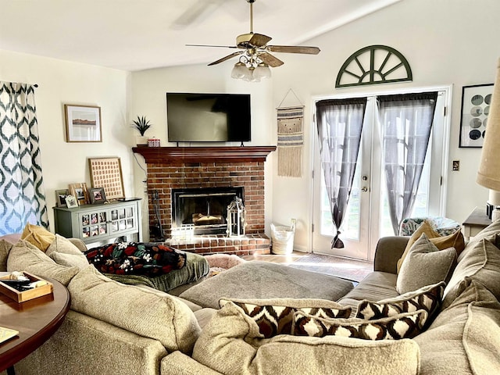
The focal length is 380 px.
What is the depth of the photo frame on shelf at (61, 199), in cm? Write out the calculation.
Endpoints: (62, 189), (62, 206)
Real size ≈ 19.3 cm
Size in pixels = 206 − 189 = 17 px
Distance = focal length × real size ÷ size in pixels = 380 × 19.3 ÷ 17 = 431.4 cm
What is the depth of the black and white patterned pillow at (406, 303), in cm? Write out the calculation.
Endpoints: (356, 316), (442, 296)
Real size ≈ 32.5 cm
Size in pixels = √((442 − 356)² + (316 − 296)²) = 88 px
Distance = focal length × real size ÷ size in pixels = 380 × 32.5 ÷ 88 = 140.3 cm
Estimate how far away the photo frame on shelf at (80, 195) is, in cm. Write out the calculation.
Endpoints: (79, 182), (79, 205)
Real size ≈ 26.0 cm
Size in pixels = 205 − 182 = 23 px
Distance = focal length × real size ÷ size in pixels = 380 × 26.0 ÷ 23 = 429.6 cm
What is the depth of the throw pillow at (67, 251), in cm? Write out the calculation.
Endpoints: (50, 244), (88, 265)
Real size ≈ 28.0 cm
Size in pixels = √((88 − 50)² + (265 − 244)²) = 43 px
Distance = focal length × real size ÷ size in pixels = 380 × 28.0 ÷ 43 = 247.4 cm
